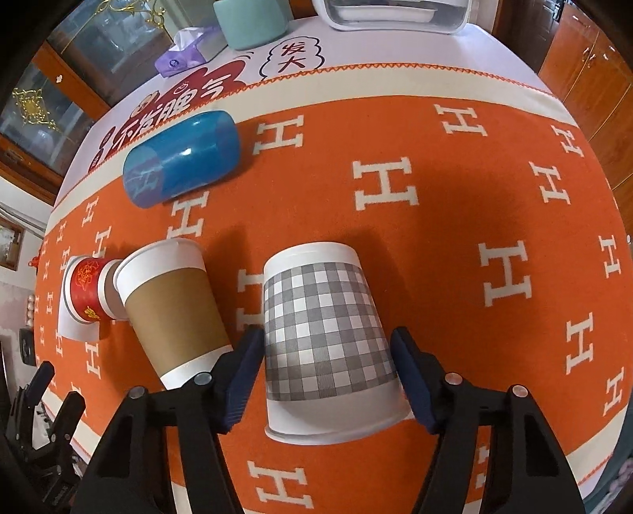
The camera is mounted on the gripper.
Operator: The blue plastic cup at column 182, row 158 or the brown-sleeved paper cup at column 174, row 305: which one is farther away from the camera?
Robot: the blue plastic cup
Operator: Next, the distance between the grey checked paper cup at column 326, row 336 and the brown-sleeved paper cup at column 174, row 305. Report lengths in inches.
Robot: ~3.5 in
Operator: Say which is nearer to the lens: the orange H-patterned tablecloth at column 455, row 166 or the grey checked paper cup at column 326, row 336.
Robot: the grey checked paper cup
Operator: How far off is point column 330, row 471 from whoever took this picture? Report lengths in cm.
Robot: ~12.8 cm
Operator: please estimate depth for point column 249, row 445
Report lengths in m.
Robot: ~0.140 m
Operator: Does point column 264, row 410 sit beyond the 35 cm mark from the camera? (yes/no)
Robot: no
